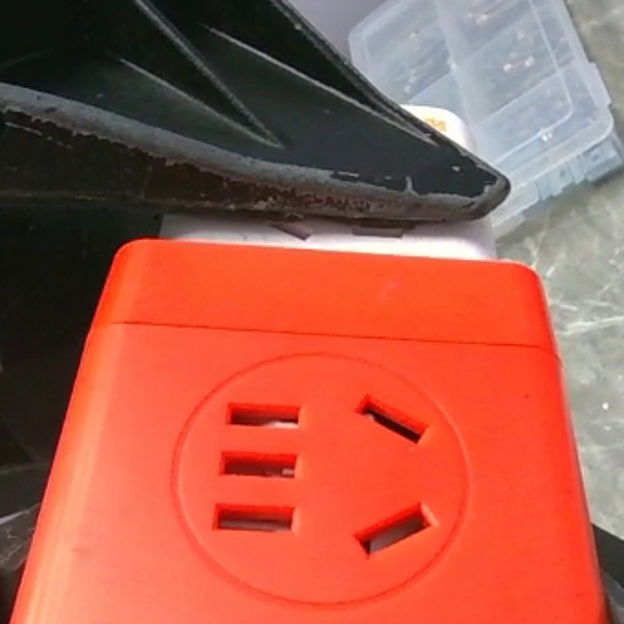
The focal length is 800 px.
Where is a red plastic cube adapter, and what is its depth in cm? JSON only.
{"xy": [313, 608], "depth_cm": 7.6}
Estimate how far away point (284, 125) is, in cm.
12.7
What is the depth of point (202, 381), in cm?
9.1
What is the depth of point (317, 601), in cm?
7.6
